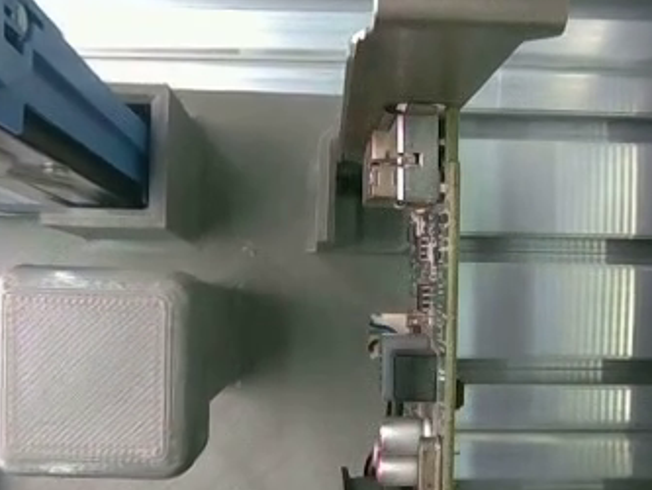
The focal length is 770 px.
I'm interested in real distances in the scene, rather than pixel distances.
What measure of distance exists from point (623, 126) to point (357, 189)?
98mm

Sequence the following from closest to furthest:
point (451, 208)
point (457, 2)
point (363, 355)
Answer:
1. point (457, 2)
2. point (451, 208)
3. point (363, 355)

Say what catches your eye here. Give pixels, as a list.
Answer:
- gpu [429, 345]

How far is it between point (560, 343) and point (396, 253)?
0.062 metres

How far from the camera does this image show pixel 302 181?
246mm

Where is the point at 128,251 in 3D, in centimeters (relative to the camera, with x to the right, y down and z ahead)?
(-6.1, 0.3, 24.3)

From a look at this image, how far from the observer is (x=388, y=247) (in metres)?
0.240

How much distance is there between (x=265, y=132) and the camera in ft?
0.810

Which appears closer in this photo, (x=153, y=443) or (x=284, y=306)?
(x=153, y=443)

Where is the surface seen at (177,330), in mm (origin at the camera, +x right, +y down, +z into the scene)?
(-20, 12, 104)

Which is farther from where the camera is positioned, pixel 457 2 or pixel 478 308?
pixel 478 308

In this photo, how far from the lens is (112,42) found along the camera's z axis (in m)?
0.256

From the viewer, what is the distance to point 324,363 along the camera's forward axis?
9.54 inches

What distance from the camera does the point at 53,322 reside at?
0.339 feet

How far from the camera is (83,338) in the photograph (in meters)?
0.103

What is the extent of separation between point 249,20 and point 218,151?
4.5 cm

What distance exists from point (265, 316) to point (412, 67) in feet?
0.474

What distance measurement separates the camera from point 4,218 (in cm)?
24.3
